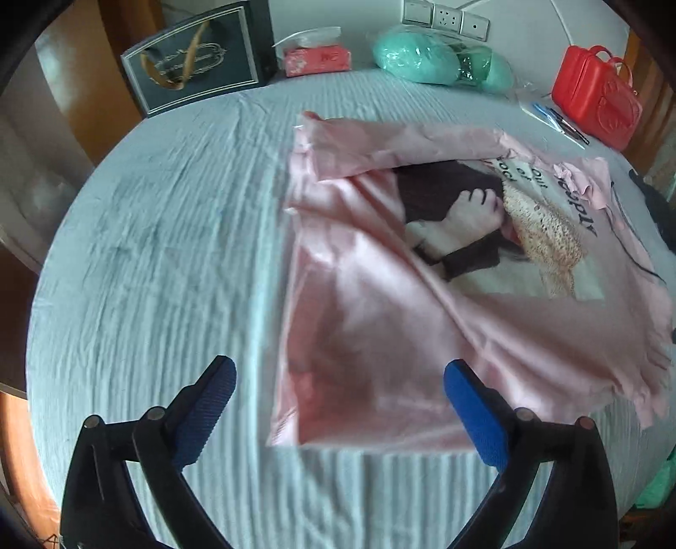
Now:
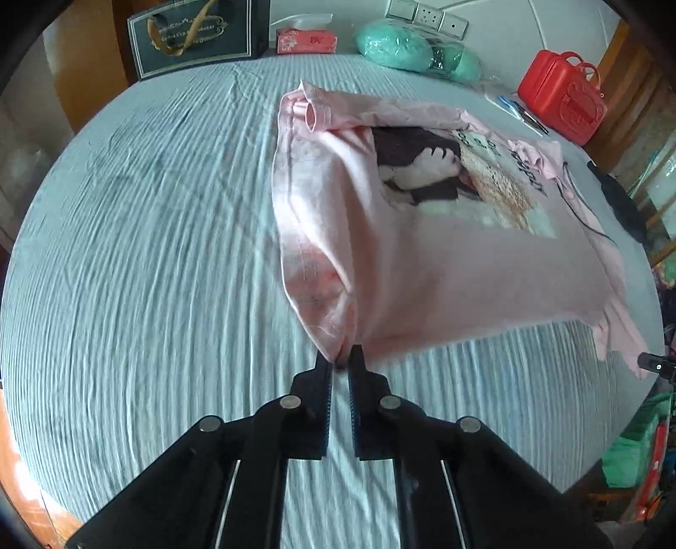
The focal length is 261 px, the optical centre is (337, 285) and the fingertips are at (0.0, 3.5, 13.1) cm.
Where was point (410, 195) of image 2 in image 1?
[443, 266]
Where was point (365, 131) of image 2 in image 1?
[387, 175]
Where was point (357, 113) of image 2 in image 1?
[371, 153]
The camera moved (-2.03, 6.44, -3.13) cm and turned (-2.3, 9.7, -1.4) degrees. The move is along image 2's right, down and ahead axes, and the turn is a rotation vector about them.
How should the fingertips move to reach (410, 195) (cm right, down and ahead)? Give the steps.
Same point in image 1: (443, 266)
Lens distortion: too large to triangulate
Estimated depth ≈ 20.6 cm
Right of the camera ≈ 6.2 cm
Down from the camera ≈ -7.7 cm
From the fingertips = (right, down, depth) − fingertips = (6.2, -7.7, 20.6) − (0.0, 3.5, 13.1) = (6.2, -11.2, 7.5) cm
Between the fingers? no
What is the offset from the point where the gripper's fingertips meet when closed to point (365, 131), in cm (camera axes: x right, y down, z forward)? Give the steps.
Same point in image 1: (387, 175)
Lens distortion: too large to triangulate
Estimated depth ≈ 21.5 cm
Right of the camera ≈ 2.7 cm
Down from the camera ≈ -14.6 cm
From the fingertips = (right, down, depth) − fingertips = (2.7, -14.6, 21.5) − (0.0, 3.5, 13.1) = (2.7, -18.1, 8.4) cm
Between the fingers? no
